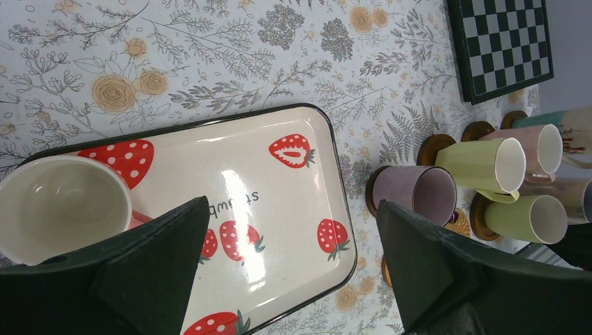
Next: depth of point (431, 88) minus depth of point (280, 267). Approximately 5.2 inches.
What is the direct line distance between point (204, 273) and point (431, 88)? They're about 18.8 inches apart.
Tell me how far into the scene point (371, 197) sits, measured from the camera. The camera is 18.4 inches from point (371, 197).
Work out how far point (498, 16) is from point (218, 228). I get 26.0 inches.
